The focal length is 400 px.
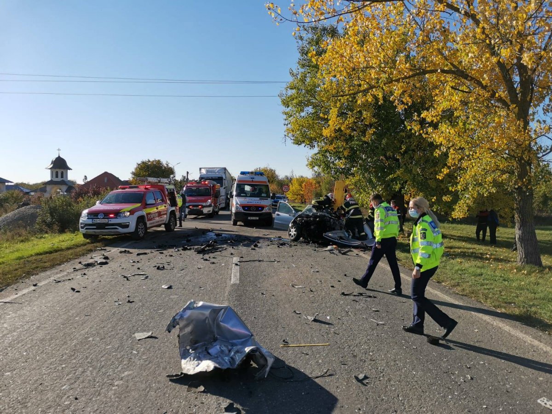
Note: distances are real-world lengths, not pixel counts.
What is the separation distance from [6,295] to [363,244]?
33.4ft

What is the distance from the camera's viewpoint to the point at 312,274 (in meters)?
8.77

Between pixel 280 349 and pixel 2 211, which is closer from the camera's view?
pixel 280 349

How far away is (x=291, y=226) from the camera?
597 inches

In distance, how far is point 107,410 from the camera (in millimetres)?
3201

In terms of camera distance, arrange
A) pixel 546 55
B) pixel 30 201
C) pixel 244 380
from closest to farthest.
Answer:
pixel 244 380, pixel 546 55, pixel 30 201

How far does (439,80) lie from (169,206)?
470 inches

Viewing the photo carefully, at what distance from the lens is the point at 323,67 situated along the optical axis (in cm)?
1881

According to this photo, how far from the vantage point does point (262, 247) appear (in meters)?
13.1

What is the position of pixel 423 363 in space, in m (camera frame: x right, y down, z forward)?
(1.56, 1.65, 4.24)

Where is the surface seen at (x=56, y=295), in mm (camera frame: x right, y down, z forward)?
(-3745, 1502, 6859)

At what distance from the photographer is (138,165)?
2680 inches

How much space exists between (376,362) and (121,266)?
7.11 m

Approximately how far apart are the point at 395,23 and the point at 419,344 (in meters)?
8.71

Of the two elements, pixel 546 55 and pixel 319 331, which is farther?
pixel 546 55

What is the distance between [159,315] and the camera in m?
5.65

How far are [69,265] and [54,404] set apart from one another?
731 cm

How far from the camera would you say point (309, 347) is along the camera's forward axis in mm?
4555

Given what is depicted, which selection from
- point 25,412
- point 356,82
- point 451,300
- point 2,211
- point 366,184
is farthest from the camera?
point 2,211

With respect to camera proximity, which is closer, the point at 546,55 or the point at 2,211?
the point at 546,55

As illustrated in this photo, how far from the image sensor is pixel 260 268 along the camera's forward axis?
928 centimetres

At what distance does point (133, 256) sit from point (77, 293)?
4080mm

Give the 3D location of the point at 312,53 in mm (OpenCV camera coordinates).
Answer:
(901, -3828, 10039)
